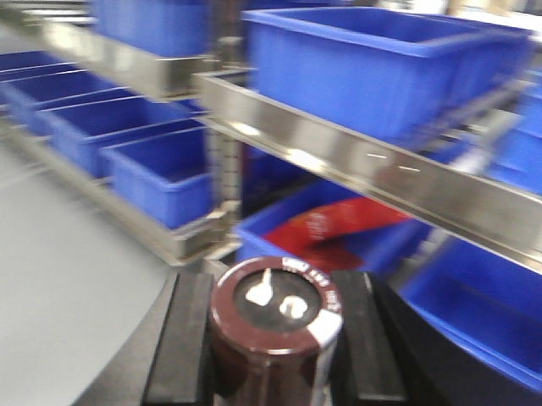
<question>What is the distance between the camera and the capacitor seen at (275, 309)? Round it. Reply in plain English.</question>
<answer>The capacitor seen at (275, 309) sits 0.10 m from the camera.</answer>
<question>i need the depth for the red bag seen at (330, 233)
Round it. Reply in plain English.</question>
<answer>From the viewpoint of this photo, the red bag seen at (330, 233) is 1.24 m away.</answer>
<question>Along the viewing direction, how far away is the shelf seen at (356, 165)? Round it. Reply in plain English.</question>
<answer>The picture puts the shelf seen at (356, 165) at a depth of 0.71 m.</answer>
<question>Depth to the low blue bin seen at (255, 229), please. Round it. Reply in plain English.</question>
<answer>The camera's distance to the low blue bin seen at (255, 229) comes out to 1.10 m.</answer>
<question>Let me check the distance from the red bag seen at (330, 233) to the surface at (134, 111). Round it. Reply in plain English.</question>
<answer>The actual distance between the red bag seen at (330, 233) and the surface at (134, 111) is close to 1.02 m.</answer>
